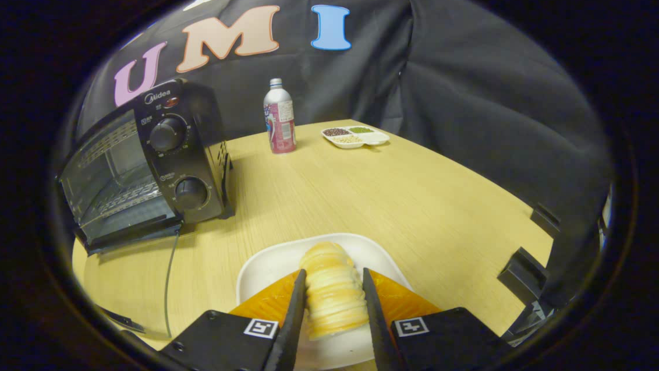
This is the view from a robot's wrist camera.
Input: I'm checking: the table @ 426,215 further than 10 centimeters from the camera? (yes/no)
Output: yes
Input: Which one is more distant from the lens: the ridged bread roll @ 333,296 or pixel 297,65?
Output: pixel 297,65
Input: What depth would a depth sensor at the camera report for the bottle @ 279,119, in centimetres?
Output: about 38.2 centimeters
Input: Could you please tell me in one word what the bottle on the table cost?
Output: Unknown
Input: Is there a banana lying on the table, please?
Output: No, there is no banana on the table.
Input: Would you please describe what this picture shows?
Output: A gripper with two black fingers is around a ridged, yellowish bread-like item over a white plate on a light wooden table, with a black toaster oven, a pink-labelled bottle and a divided white dish of small foods beyond, and colourful letters on a dark backdrop.
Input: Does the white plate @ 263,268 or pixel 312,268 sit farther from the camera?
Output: the white plate @ 263,268
